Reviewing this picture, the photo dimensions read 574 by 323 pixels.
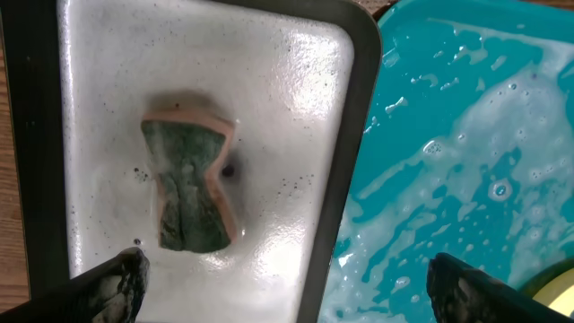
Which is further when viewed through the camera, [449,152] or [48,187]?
[449,152]

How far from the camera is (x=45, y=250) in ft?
0.598

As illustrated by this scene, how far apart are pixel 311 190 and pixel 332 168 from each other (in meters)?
0.022

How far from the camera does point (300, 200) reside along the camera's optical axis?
20.9 centimetres

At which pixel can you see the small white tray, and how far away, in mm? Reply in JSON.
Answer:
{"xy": [296, 82], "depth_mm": 185}

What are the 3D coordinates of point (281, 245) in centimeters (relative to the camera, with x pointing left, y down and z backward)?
(0.6, 6.2, -21.9)

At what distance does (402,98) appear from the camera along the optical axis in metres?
0.200

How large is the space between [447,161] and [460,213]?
0.046m

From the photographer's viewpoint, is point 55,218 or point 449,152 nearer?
point 55,218

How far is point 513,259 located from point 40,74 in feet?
1.199

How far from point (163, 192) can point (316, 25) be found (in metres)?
0.139

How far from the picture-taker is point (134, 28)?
17.0 centimetres

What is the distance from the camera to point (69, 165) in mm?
188

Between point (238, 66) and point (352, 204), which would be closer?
point (238, 66)

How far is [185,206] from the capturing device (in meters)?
0.182

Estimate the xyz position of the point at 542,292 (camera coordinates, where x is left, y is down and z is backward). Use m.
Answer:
(-0.224, 0.114, -0.255)

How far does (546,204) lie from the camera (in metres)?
0.233

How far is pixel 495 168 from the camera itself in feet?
0.722
